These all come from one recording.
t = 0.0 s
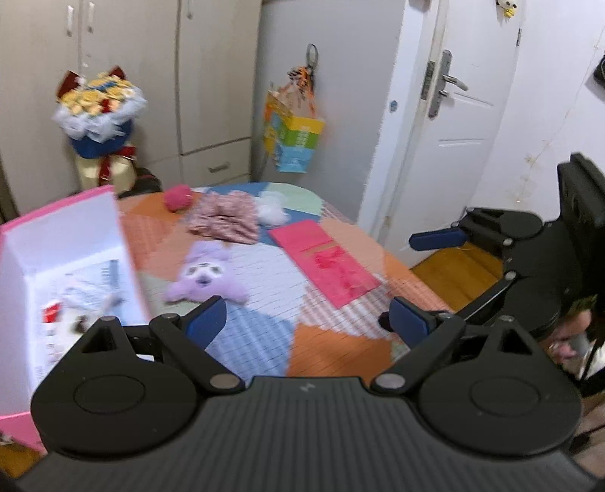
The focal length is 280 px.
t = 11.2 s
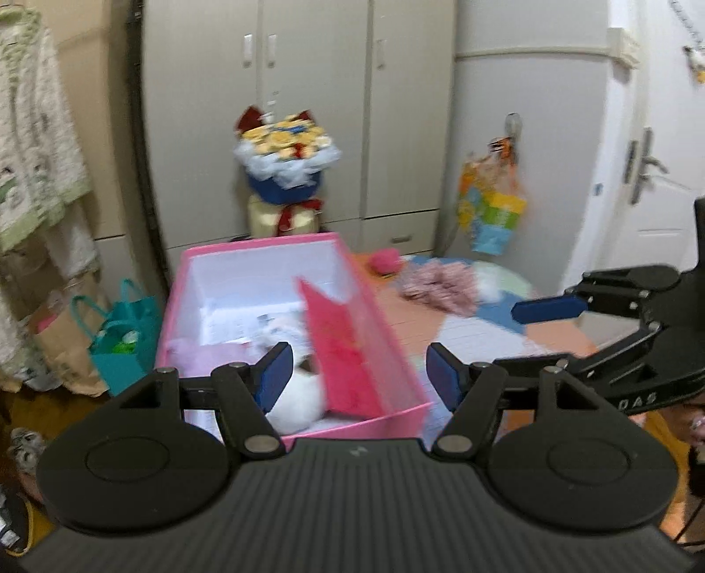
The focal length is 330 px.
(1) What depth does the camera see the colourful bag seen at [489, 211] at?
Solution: 0.851 m or so.
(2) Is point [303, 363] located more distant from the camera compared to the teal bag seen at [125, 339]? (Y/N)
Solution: N
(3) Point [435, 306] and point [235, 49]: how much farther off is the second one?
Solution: Point [235, 49] is farther by 0.249 m.
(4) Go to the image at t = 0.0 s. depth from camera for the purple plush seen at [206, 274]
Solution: I'd estimate 0.329 m.
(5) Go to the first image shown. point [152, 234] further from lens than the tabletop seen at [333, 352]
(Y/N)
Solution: Y
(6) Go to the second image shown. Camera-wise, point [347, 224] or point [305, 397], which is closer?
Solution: Point [305, 397] is closer to the camera.
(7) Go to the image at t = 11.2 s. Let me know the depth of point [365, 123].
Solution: 1.014 m, roughly.
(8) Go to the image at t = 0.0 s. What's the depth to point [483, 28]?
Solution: The depth is 0.648 m.
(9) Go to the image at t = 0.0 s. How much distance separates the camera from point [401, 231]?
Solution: Approximately 1.061 m.
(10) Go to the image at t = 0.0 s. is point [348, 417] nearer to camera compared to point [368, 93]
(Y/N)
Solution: Y
